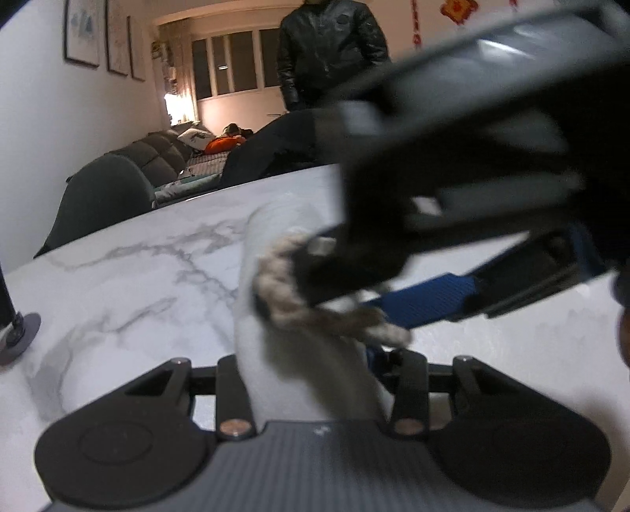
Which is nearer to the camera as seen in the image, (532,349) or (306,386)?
(306,386)

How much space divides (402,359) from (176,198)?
122.6 cm

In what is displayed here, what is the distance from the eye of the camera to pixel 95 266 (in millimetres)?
301

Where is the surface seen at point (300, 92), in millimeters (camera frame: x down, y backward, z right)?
(-841, -1193, -105)

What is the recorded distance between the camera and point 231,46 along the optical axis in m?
3.444

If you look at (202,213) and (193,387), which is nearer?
(193,387)

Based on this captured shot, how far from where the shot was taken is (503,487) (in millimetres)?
36

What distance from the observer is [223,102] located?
379.5 cm

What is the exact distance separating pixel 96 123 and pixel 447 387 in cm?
204.8

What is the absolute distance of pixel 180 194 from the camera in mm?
1085

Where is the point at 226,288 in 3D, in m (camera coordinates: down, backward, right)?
(0.014, -0.242, -0.083)

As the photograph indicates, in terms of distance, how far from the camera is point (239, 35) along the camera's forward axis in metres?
3.365

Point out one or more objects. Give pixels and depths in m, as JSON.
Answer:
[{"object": "bag", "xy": [288, 323], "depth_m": 0.088}, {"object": "black jacket", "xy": [329, 55], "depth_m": 1.018}]

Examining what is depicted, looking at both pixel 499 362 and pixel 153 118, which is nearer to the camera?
pixel 499 362

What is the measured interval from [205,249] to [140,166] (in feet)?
5.600

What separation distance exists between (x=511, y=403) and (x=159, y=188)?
133.4 cm

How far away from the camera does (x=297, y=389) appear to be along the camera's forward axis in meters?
0.079

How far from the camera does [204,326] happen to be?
205 mm
